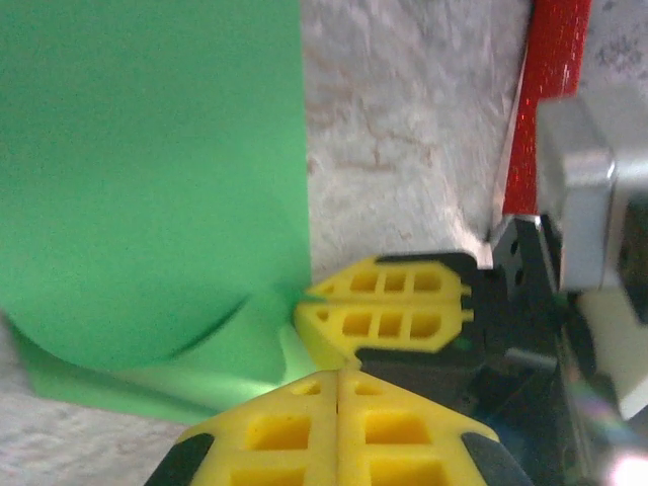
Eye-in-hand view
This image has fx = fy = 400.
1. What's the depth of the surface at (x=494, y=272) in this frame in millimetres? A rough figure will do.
Looks like 146 mm.
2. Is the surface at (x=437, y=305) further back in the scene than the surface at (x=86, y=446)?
Yes
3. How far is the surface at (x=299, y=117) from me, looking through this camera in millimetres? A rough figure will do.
Roughly 148 mm from the viewpoint.
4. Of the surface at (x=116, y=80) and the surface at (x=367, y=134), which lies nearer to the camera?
The surface at (x=116, y=80), by the look of it.
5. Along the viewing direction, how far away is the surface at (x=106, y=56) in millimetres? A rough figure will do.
It's 97 mm away.
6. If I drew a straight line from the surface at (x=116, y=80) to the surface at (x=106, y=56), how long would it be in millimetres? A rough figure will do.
6 mm or so.
